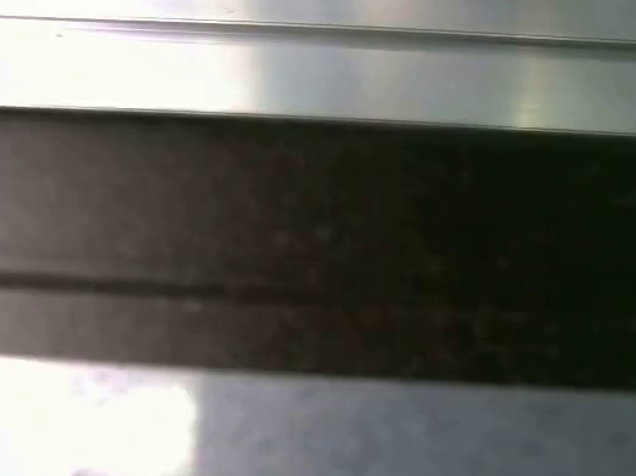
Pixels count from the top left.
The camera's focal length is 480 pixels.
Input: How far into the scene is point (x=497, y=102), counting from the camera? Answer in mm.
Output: around 198 mm
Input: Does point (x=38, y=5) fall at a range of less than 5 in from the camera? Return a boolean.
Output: false
